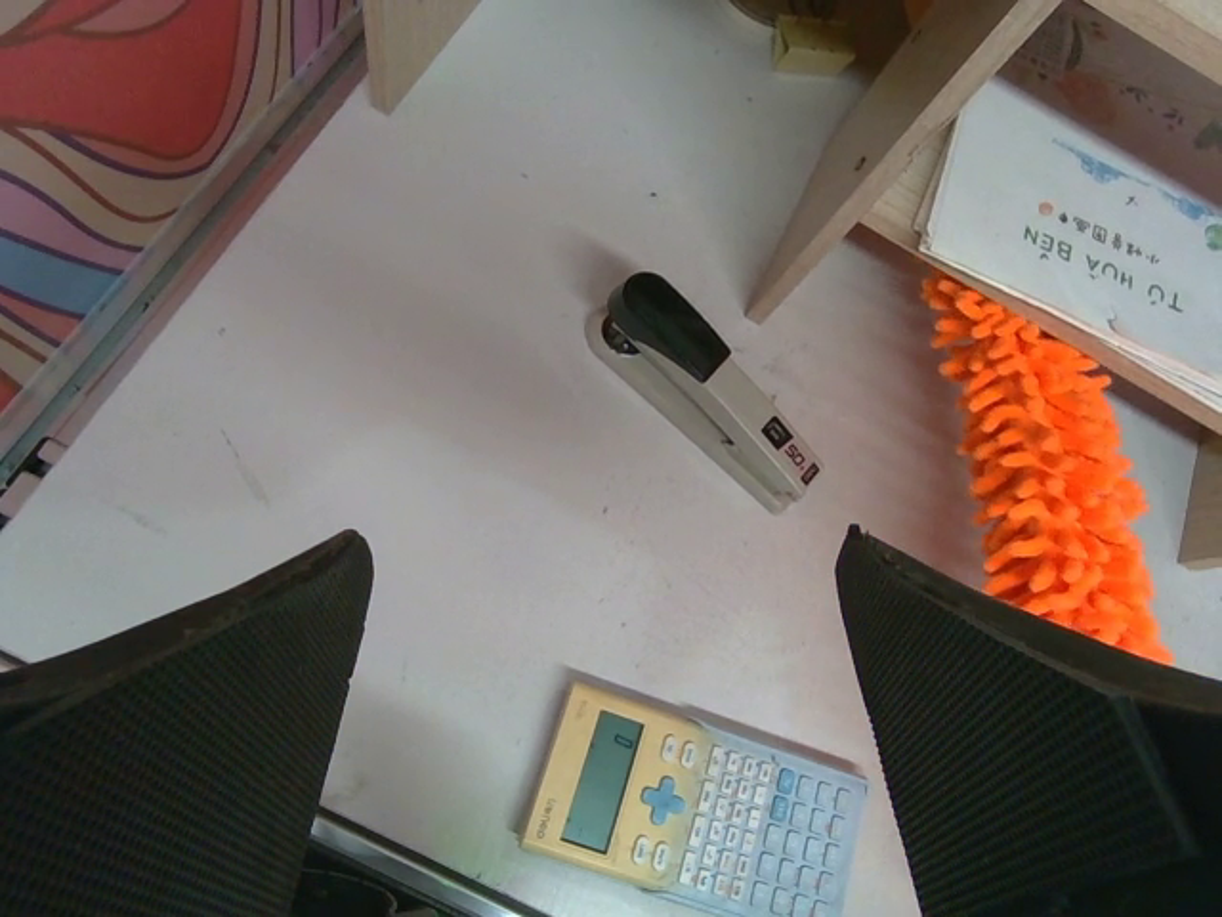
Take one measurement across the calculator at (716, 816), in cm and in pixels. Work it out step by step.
True size: about 15.8 cm
Edge pixels: (546, 765), (851, 858)
Size in pixels = sqrt((851 - 546)^2 + (858 - 765)^2) = 319 px
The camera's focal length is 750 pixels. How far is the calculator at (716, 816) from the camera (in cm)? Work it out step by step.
Depth = focal length * true size / size in pixels = 750 * 15.8 / 319 = 37.1 cm
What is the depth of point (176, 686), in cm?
8.3
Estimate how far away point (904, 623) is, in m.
0.115
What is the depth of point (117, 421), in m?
0.358
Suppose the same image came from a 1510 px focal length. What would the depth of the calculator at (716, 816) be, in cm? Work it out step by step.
Depth = focal length * true size / size in pixels = 1510 * 15.8 / 319 = 74.8 cm
